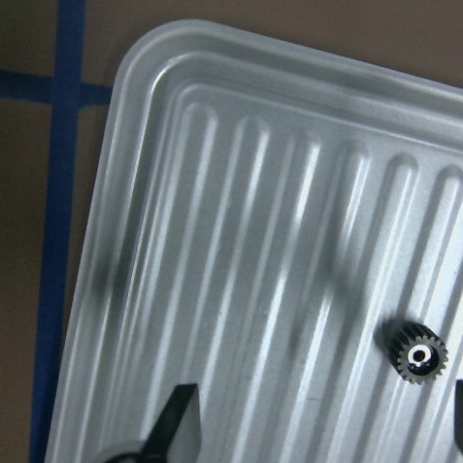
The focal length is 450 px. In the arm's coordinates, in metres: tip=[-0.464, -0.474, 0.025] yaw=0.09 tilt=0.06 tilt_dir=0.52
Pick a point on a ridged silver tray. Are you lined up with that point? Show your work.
Ridged silver tray: at (221, 244)
Spot straight below the gripper: (316, 367)
Gap right in the picture ≈ -0.037 m
Gap up in the picture ≈ 0.053 m
Picture right, in the arm's axes = (cos(yaw), sin(yaw)) = (cos(0.09), sin(0.09)) = (0.996, 0.090)
Picture up, in the arm's axes = (-sin(yaw), cos(yaw)) = (-0.090, 0.996)
Move = gap right × picture right + gap up × picture up = -0.037 × (0.996, 0.090) + 0.053 × (-0.090, 0.996) = (-0.042, 0.049) m
New position = tip + move = (-0.464, -0.474) + (-0.042, 0.049) = (-0.506, -0.425) m
Length of the move = √((-0.042)² + 0.049²) = 0.065 m
Lined up (within 0.02 m)? 0.065 ≥ 0.02, so no
